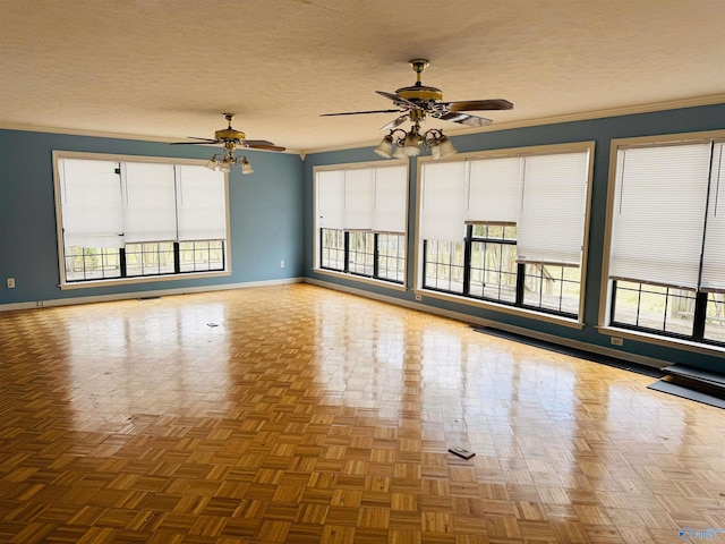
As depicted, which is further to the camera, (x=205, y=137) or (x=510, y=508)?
(x=205, y=137)

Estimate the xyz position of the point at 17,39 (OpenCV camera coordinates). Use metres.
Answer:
(-2.04, -1.38, 2.87)

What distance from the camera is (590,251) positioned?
5031 millimetres

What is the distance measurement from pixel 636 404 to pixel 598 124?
275 centimetres

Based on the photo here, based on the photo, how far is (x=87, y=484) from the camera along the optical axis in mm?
2680

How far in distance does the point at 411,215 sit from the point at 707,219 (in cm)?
362

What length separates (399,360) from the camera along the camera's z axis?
479 centimetres

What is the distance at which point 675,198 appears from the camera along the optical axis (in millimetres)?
4344

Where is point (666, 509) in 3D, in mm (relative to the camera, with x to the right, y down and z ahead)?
(1567, 1223, 2502)

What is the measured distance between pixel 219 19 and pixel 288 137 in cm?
469

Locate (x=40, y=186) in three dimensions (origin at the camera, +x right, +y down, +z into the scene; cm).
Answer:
(-447, -119, 674)

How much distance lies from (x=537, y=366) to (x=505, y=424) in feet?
4.54

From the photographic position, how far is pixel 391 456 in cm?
300

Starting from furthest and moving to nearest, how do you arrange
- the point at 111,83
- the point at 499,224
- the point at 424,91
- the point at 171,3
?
the point at 499,224, the point at 111,83, the point at 424,91, the point at 171,3

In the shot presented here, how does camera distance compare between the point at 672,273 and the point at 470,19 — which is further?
the point at 672,273

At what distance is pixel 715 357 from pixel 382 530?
358 cm

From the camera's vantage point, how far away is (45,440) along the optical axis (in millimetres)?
3162

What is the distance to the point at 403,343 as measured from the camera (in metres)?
5.35

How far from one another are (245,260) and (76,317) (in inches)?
116

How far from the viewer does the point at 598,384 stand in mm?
4203

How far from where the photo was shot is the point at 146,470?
282 cm

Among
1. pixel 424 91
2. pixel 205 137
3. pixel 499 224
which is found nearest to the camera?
pixel 424 91

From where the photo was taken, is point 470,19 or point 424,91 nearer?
point 470,19
